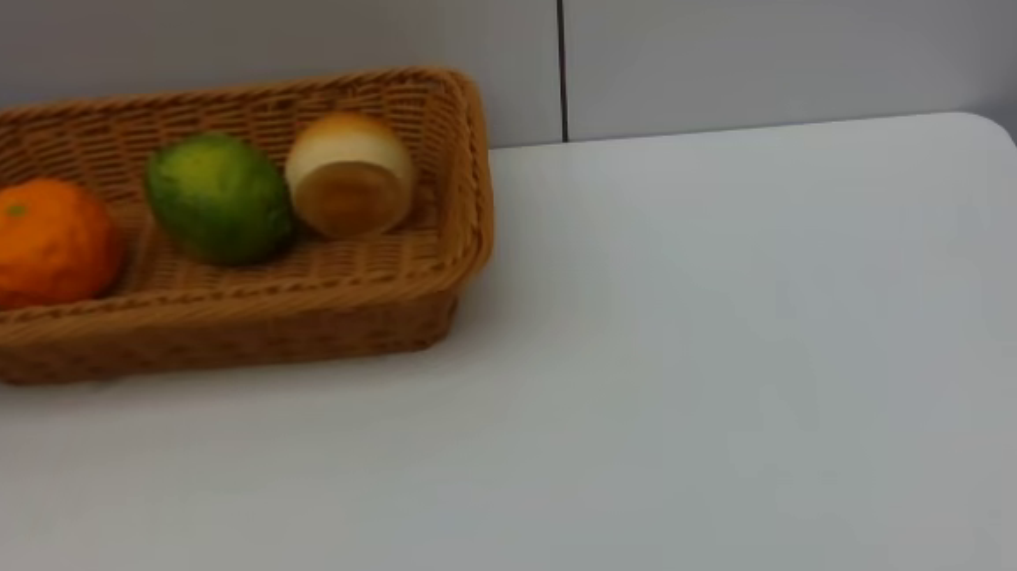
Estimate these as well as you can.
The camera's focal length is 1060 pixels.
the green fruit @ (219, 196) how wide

roughly 67 millimetres

